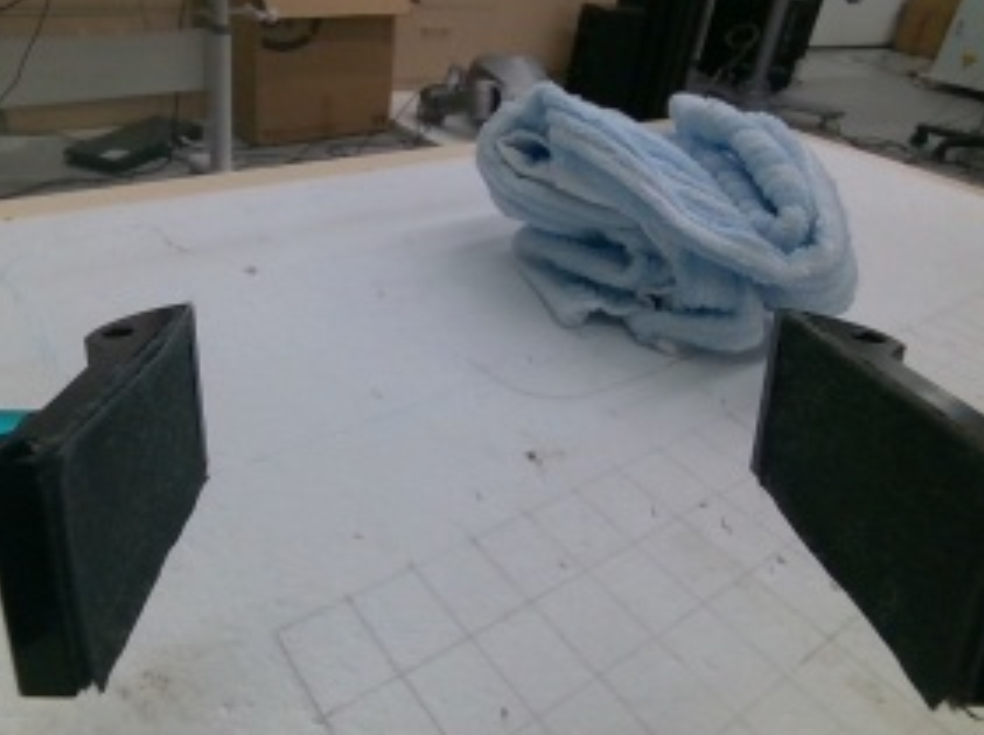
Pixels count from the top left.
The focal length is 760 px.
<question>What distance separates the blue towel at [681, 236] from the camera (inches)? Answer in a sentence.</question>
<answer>The camera sees the blue towel at [681, 236] at a depth of 11.2 in.</answer>
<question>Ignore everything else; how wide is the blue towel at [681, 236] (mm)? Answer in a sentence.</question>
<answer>The real-world width of the blue towel at [681, 236] is close to 138 mm.</answer>
